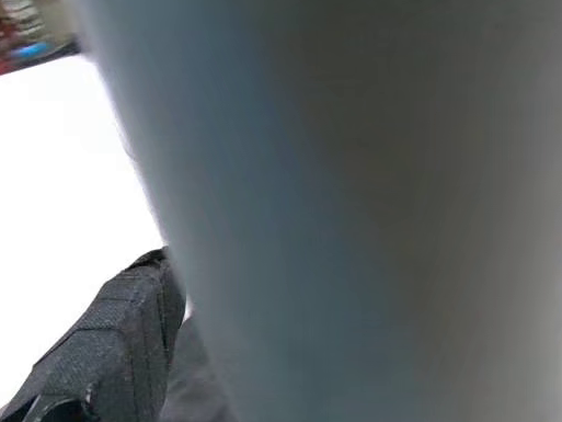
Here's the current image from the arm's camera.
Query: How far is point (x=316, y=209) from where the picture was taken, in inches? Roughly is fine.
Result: approx. 2 in
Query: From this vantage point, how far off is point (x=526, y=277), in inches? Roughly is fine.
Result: approx. 2 in
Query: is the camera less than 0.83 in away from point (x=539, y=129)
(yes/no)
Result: no
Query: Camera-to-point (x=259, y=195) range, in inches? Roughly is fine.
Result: approx. 2 in
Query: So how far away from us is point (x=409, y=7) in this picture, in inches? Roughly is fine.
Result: approx. 2 in
